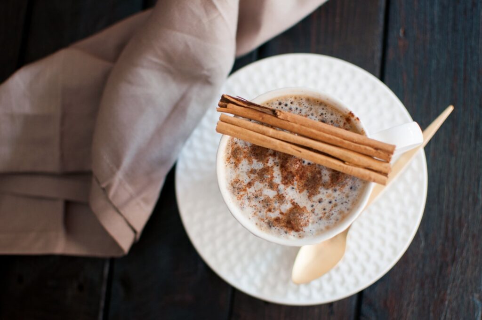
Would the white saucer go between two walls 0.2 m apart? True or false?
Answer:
true
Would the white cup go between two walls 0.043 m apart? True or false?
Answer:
false
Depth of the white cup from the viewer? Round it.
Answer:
0.33 m
